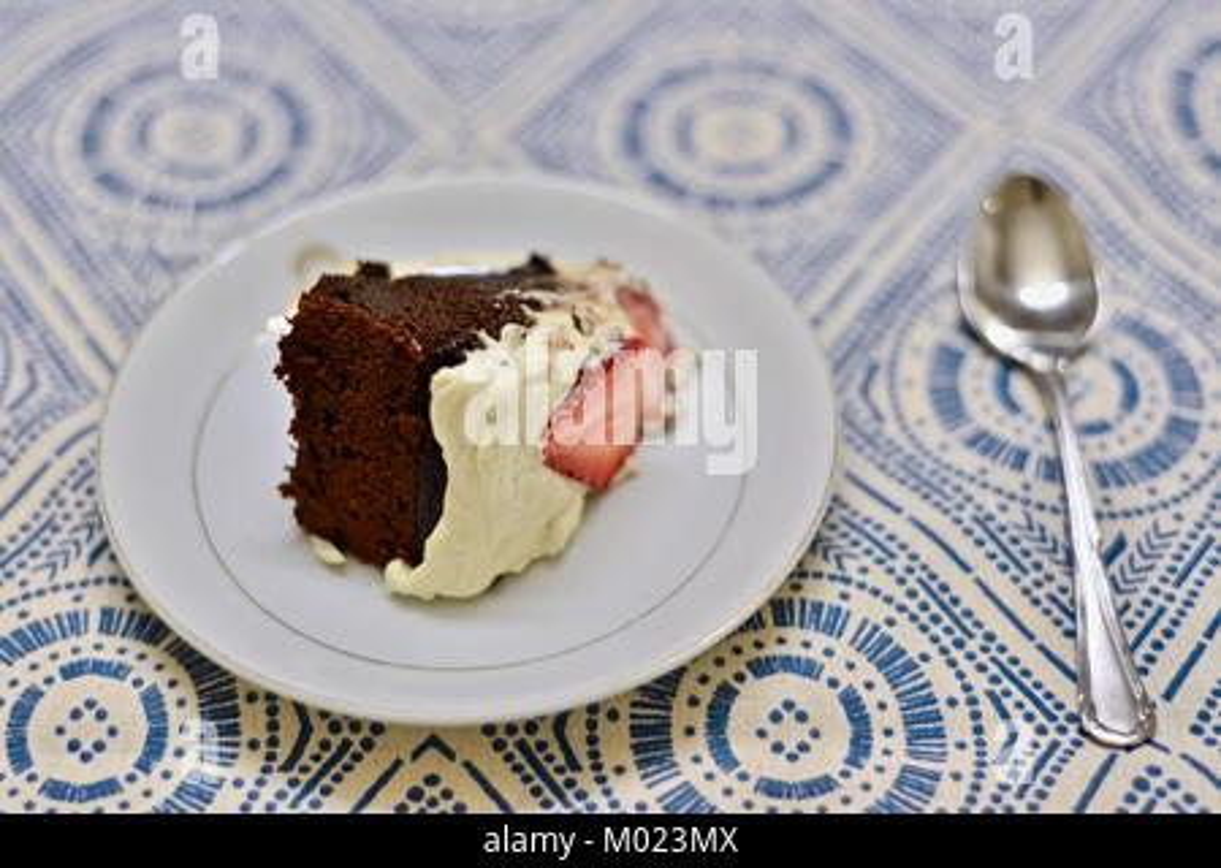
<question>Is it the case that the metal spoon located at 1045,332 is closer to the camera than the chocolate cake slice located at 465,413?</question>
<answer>no</answer>
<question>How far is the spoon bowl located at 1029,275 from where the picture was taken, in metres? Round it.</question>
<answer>0.63 metres</answer>
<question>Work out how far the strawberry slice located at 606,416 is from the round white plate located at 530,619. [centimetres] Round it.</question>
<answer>6 centimetres</answer>
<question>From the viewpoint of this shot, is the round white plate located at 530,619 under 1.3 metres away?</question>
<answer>yes</answer>
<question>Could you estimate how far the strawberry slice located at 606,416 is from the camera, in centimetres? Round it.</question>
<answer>58 centimetres</answer>
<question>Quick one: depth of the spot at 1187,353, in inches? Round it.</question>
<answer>25 inches</answer>
